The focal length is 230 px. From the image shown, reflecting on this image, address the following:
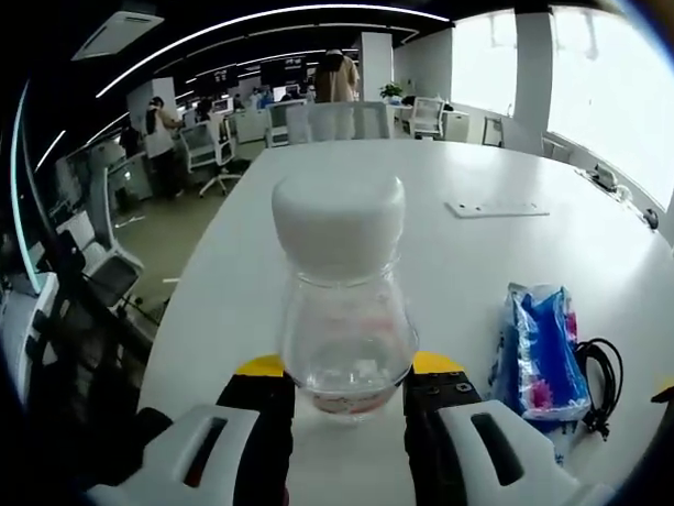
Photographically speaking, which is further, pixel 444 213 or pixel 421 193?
pixel 421 193

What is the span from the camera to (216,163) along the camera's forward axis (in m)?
2.203

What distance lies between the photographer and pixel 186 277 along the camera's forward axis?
280 mm

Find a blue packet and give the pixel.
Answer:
[538,352]

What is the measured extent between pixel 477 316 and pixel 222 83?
11.581 feet

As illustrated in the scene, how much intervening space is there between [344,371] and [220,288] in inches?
9.27

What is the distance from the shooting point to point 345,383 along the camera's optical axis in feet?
0.261

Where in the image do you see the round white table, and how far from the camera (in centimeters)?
[507, 265], 25.7 centimeters

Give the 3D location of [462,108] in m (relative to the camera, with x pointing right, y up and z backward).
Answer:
(2.095, 2.475, -2.967)

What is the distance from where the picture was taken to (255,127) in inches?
151.35

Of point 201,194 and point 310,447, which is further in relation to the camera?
point 201,194

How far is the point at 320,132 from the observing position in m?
0.857

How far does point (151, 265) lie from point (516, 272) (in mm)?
2222

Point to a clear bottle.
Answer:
(342, 321)

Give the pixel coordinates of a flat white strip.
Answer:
[498, 209]

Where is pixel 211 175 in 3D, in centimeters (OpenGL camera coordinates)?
(-155.8, 94.9, -246.2)

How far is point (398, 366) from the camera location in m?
0.081

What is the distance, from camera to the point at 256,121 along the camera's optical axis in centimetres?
376.2

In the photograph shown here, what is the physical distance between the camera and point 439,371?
0.083 m

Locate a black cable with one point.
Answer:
[601, 377]

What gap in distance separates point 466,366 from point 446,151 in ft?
2.475

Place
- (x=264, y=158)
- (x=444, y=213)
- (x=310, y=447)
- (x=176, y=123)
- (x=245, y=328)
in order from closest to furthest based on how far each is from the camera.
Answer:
(x=310, y=447) → (x=245, y=328) → (x=444, y=213) → (x=264, y=158) → (x=176, y=123)
